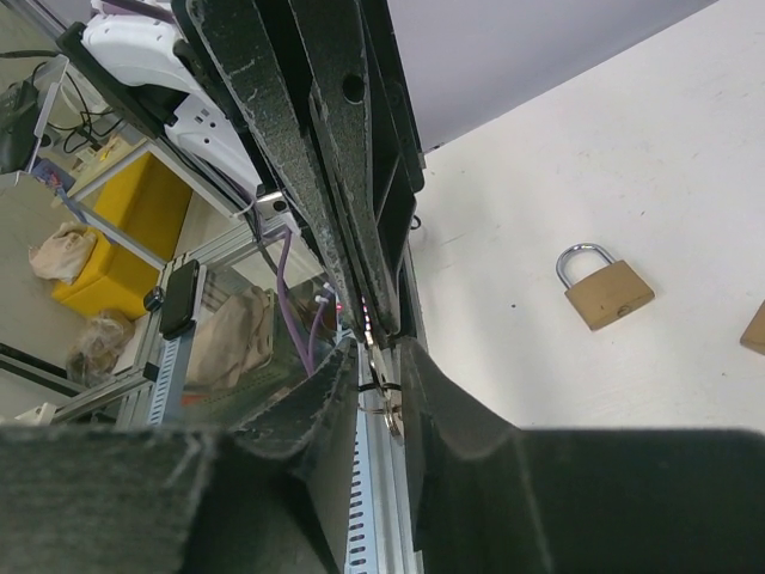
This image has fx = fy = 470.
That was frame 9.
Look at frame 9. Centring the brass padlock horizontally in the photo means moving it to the left.
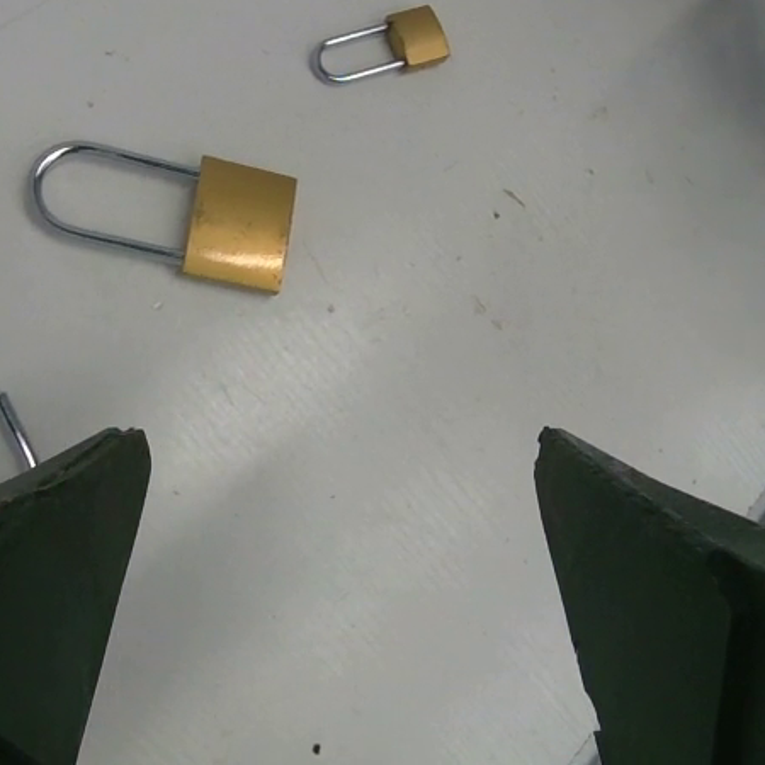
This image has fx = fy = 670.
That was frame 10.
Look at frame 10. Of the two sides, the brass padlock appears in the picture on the left.
